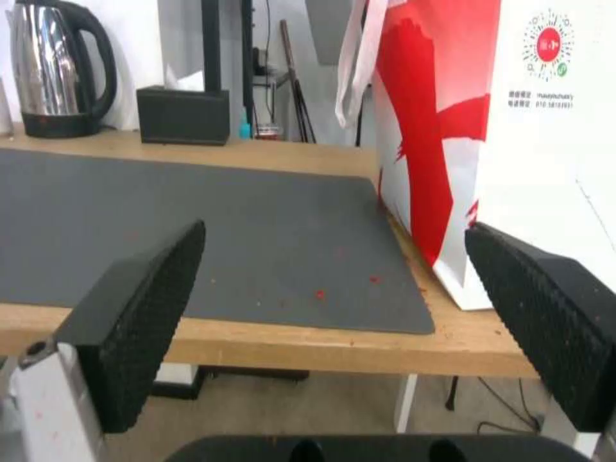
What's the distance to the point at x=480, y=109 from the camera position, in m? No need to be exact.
0.28 meters

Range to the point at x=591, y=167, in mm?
286 millimeters

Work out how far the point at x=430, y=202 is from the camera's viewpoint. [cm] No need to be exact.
33 centimeters

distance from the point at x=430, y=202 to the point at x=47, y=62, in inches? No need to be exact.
34 inches

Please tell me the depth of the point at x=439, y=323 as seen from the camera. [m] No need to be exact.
0.30 meters

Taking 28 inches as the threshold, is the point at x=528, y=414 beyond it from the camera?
yep

